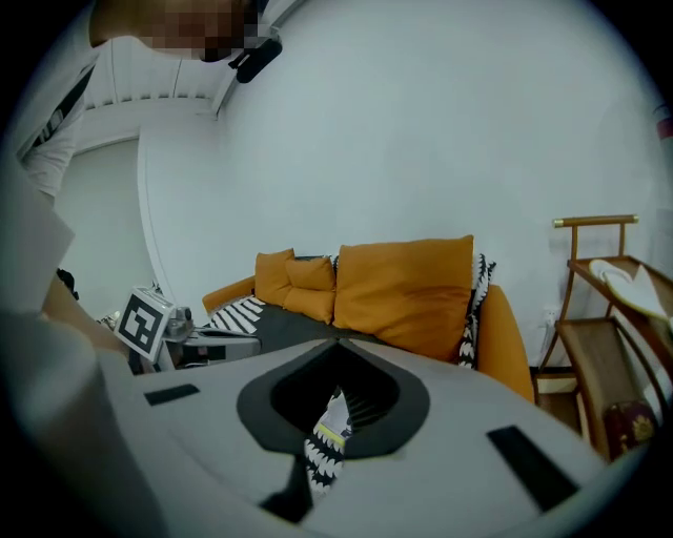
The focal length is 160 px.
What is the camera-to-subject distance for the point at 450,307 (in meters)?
0.392

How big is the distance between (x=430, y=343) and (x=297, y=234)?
38.92 inches

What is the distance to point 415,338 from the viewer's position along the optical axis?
1.423ft

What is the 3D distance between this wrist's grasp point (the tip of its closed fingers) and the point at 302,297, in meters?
0.803

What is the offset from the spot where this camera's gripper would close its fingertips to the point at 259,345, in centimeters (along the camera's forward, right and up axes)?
(9.3, -10.5, -6.5)

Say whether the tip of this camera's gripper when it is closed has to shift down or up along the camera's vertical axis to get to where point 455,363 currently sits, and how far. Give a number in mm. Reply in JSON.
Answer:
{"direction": "down", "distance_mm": 227}

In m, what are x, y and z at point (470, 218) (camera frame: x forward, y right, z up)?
(0.489, 0.505, 0.171)

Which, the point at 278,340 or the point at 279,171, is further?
the point at 279,171

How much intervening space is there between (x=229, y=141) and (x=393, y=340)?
8.111 ft

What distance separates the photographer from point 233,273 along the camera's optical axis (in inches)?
65.96

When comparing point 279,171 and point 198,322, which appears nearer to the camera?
point 279,171

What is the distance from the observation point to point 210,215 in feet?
4.896

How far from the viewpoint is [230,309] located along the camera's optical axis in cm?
105.5

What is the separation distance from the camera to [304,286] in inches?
35.15

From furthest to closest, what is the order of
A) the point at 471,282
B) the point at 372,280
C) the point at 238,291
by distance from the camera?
the point at 238,291 → the point at 372,280 → the point at 471,282

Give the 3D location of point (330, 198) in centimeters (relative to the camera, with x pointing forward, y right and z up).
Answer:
(85.4, -3.9, 36.5)

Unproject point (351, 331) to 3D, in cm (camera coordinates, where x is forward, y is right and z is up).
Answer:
(61.6, 5.7, -27.9)

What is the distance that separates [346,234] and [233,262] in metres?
1.527

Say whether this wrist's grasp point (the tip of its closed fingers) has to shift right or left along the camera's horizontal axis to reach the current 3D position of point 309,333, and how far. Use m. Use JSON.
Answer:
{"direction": "left", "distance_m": 0.118}

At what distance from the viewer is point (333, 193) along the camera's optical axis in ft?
2.734

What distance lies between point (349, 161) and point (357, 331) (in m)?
0.792

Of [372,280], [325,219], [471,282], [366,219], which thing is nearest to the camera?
[471,282]

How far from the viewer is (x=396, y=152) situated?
1.887ft

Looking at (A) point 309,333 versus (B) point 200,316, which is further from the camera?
(B) point 200,316

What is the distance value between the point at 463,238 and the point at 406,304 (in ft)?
0.918

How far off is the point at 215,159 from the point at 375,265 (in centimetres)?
230.2

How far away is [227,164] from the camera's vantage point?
1.549m
